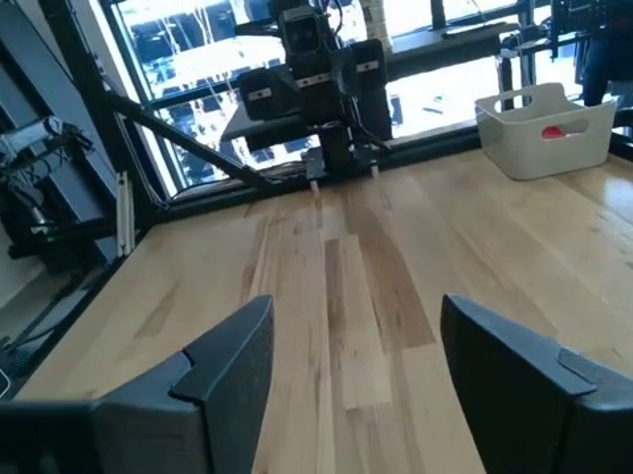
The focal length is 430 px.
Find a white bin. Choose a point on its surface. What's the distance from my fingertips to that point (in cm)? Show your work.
Where the fingertips would meet: at (363, 314), depth ~ 10.9 cm
White bin: at (544, 138), depth ~ 54.0 cm
Ahead = object depth - fingertip depth = 54.0 - 10.9 = 43.1 cm
Right of the fingertips ~ 27.2 cm
Down from the fingertips ~ -14.8 cm
Total distance = sqrt(ahead**2 + right**2 + down**2) = sqrt(43.1**2 + 27.2**2 + (-14.8)**2) = 53.1 cm
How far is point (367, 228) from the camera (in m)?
0.55
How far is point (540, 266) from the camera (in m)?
0.39
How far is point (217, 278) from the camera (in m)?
0.53
